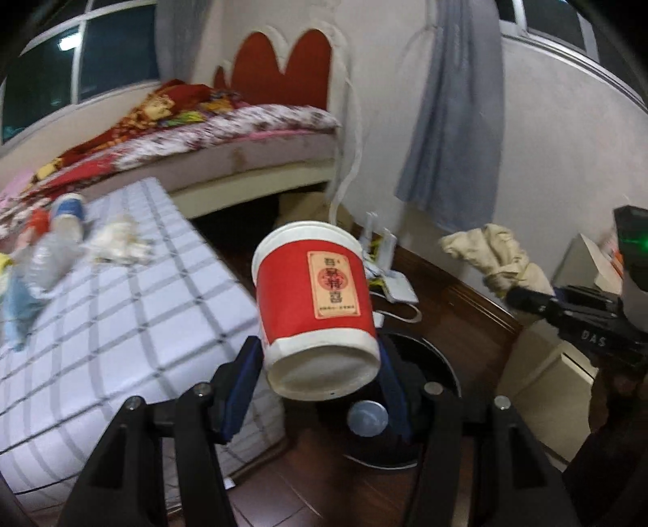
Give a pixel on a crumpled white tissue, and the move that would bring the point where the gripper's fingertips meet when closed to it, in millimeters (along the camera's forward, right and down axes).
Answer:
(118, 243), offset (45, -185, -65)

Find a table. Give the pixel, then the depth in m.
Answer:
(122, 333), 0.131 m

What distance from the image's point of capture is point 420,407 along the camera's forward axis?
0.07 m

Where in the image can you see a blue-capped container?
(69, 207)

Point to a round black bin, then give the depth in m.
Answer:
[439, 363], 0.357 m

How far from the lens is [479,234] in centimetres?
18.4

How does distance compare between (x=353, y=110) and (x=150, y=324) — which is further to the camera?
(x=353, y=110)

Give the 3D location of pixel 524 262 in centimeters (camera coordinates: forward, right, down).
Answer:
(15.7, 17.8, -1.2)

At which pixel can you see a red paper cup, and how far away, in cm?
(316, 308), 9.8 cm

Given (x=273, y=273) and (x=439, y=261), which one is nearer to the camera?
(x=273, y=273)

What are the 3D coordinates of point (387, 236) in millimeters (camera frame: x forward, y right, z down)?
(822, 244, -139)

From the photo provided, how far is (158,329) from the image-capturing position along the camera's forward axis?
13.8 cm

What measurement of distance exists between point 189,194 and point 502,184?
3.000 feet

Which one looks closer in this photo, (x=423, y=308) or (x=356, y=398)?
(x=356, y=398)

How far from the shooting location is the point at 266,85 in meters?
1.00

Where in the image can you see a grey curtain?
[458,114]

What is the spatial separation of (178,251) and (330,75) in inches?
37.43

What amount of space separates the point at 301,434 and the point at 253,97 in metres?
1.56

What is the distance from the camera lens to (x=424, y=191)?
2.058 feet

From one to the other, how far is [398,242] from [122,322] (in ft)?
3.11

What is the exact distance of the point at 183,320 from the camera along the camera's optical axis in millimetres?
146

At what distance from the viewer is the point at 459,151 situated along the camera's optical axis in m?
0.47

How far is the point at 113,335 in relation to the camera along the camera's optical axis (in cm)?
12.8
